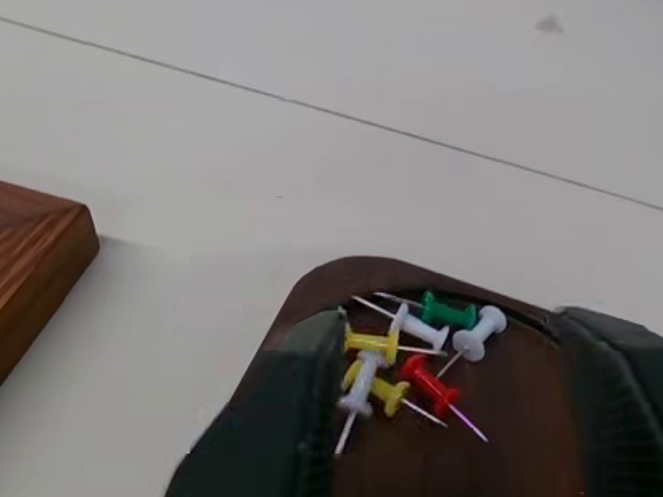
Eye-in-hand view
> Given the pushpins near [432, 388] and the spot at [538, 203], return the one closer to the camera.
The pushpins near [432, 388].
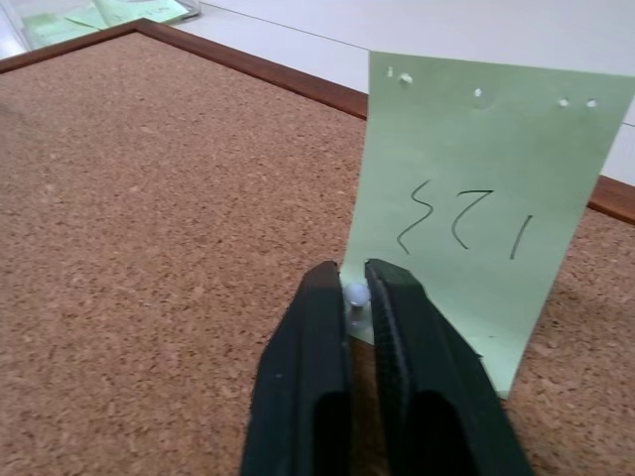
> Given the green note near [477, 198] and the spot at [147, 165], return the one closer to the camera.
The green note near [477, 198].
